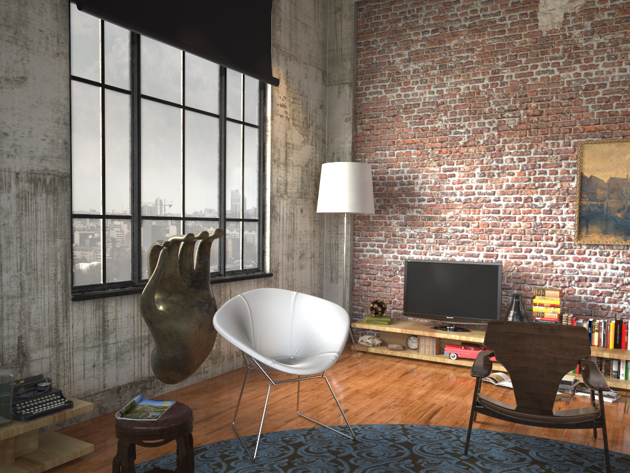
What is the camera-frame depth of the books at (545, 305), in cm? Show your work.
Opposite edges: (533, 304), (560, 305)
Real span parallel to the image plane ~ 28.8 cm
Apparent span = sqrt((560 - 533)**2 + (305 - 304)**2) = 27 px
Focal length ~ 550 px
Distance = focal length * real span / apparent span = 550 * 28.8 / 27 = 586.7 cm
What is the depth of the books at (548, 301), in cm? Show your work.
Opposite edges: (533, 299), (560, 301)
Real span parallel to the image plane ~ 28.2 cm
Apparent span = sqrt((560 - 533)**2 + (301 - 299)**2) = 27 px
Distance = focal length * real span / apparent span = 550 * 28.2 / 27 = 574.4 cm
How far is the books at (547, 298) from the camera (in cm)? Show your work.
Opposite edges: (535, 297), (560, 299)
Real span parallel to the image plane ~ 26.7 cm
Apparent span = sqrt((560 - 535)**2 + (299 - 297)**2) = 25 px
Distance = focal length * real span / apparent span = 550 * 26.7 / 25 = 587.4 cm
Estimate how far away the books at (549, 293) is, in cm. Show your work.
Opposite edges: (533, 291), (561, 293)
Real span parallel to the image plane ~ 29.6 cm
Apparent span = sqrt((561 - 533)**2 + (293 - 291)**2) = 28 px
Distance = focal length * real span / apparent span = 550 * 29.6 / 28 = 581.4 cm
